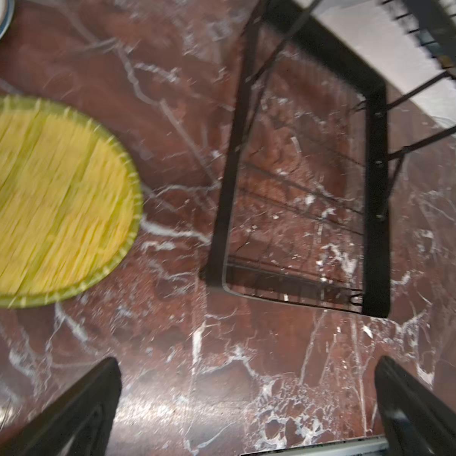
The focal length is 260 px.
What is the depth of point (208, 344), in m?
0.31
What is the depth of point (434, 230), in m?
0.63
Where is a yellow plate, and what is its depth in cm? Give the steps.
Pixel: (13, 201)
Edge pixels: (13, 95), (13, 307)
Span in the image = 307 - 95 = 212 px
Real span ≈ 18.0 cm
Depth = focal length · real span / span in the image = 260 · 18.0 / 212 = 22.1 cm
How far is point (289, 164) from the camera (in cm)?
42.1
